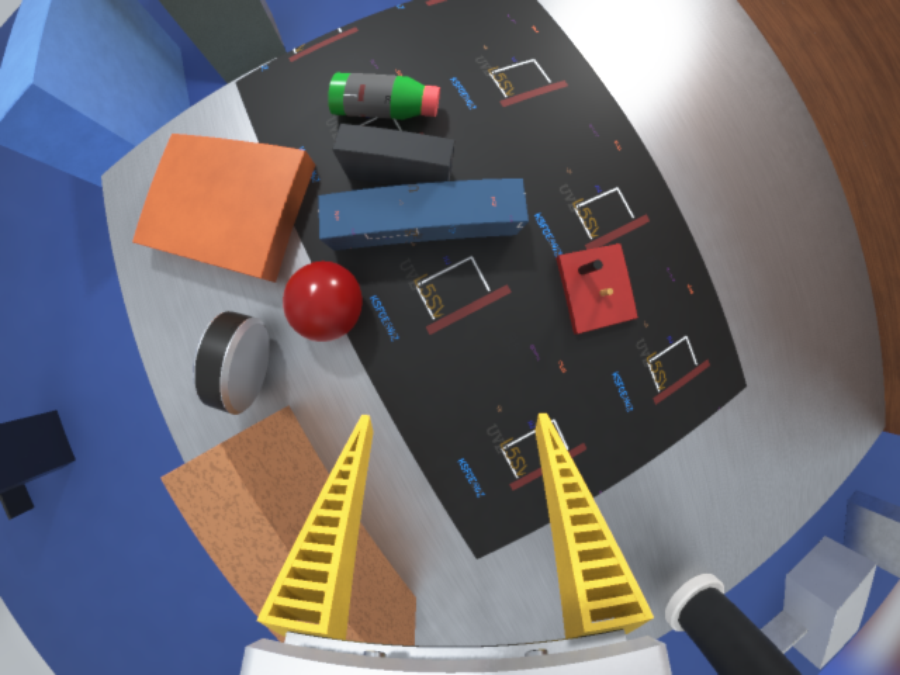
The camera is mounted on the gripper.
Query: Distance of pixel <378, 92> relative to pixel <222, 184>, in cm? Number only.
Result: 16.6
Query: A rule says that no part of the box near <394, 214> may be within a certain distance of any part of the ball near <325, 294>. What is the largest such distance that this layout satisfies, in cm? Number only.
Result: 1.6
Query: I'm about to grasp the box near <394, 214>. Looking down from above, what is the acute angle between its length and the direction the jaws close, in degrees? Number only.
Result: 5
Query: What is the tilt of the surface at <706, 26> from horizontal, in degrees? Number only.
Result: 0
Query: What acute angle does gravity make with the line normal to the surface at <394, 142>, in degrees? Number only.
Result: 0
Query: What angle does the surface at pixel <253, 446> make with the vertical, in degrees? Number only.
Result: 0
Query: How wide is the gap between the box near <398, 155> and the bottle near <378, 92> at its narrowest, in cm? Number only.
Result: 3.7
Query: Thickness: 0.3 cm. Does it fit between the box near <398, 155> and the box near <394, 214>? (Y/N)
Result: Y
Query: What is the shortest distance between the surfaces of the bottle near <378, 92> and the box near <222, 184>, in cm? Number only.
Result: 5.0
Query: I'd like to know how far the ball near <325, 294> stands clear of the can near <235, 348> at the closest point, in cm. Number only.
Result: 2.5
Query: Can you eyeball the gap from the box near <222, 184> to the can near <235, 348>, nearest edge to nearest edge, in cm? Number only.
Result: 3.3
